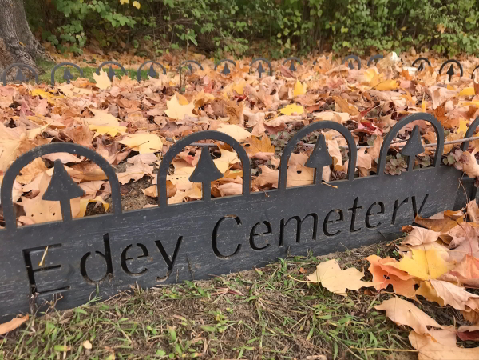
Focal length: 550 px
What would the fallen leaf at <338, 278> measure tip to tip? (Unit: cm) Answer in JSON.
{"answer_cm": 10.2}
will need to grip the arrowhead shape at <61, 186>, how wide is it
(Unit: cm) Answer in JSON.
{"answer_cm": 5.3}
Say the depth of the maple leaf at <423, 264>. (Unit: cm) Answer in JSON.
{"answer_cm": 84.3}
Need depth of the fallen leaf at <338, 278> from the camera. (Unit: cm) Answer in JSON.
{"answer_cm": 86.1}
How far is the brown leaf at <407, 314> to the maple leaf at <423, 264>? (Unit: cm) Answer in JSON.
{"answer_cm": 9.5}
